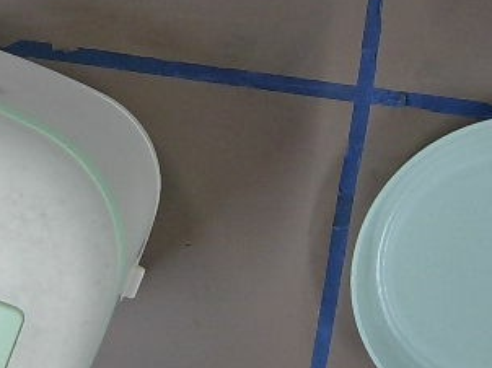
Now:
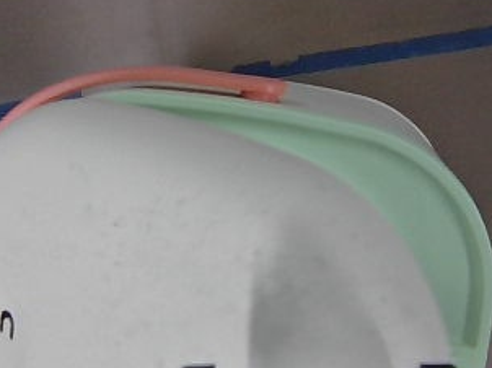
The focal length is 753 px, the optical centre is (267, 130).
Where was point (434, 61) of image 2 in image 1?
[192, 86]
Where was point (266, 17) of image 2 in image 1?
[58, 5]
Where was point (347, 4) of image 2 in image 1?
[131, 15]
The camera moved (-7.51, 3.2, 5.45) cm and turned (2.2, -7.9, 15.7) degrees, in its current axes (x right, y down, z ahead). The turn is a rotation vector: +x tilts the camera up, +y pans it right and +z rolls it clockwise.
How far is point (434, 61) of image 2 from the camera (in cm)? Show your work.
In image 1: (192, 86)
Lens distortion: small
Without the rotation = (192, 86) rotated by (-2.2, 7.9, -15.7) degrees = (290, 122)
Disparity in x = 290 - 434 = -144 px
Pixels from centre = 290 - 267 = 23 px
Depth = (focal length * move right - pixels from centre * move ahead) / disparity = (753 * (-7.51) - 23 * 5.45) / (-144) = (-5655.03 - 125.35) / (-144) = -5780.38 / (-144) = 40.1 cm
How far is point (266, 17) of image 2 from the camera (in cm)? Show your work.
In image 1: (58, 5)
Lens distortion: small
Without the rotation = (58, 5) rotated by (-2.2, 7.9, -15.7) degrees = (145, 83)
Disparity in x = 145 - 266 = -121 px
Pixels from centre = 145 - 267 = -122 px
Depth = (focal length * move right - pixels from centre * move ahead) / disparity = (753 * (-7.51) - (-122) * 5.45) / (-121) = (-5655.03 - (-664.9)) / (-121) = -4990.13 / (-121) = 41.2 cm
